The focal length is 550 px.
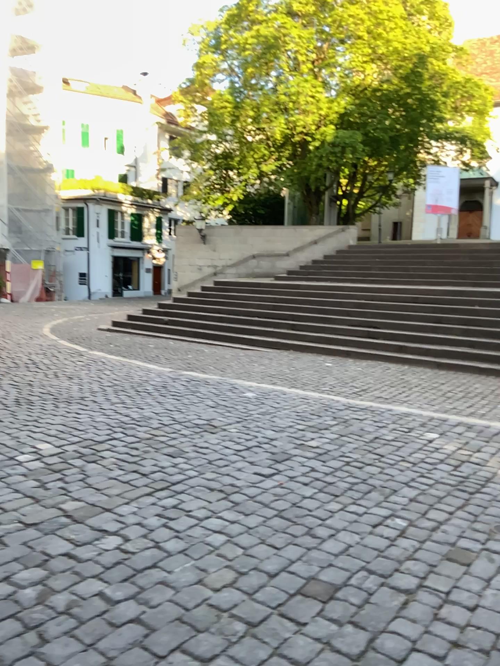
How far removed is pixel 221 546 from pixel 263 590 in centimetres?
42

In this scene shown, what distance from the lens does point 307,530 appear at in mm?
2875

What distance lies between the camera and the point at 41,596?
2.18 m

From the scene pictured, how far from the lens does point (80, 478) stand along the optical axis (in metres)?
3.54

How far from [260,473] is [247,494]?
42 cm

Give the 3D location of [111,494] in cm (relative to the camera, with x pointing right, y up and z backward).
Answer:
(-81, -100, -328)

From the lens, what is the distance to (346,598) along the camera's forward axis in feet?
7.37

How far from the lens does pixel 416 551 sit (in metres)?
2.69

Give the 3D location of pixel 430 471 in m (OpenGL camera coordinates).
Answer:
(1.30, -1.04, -3.97)

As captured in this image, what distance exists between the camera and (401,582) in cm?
238

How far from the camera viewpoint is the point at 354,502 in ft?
10.8

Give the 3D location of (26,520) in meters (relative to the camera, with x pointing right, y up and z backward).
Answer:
(-1.16, -1.02, -2.89)

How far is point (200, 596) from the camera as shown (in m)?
2.23

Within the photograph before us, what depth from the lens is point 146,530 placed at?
2.81 meters

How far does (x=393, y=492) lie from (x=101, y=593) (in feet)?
6.52
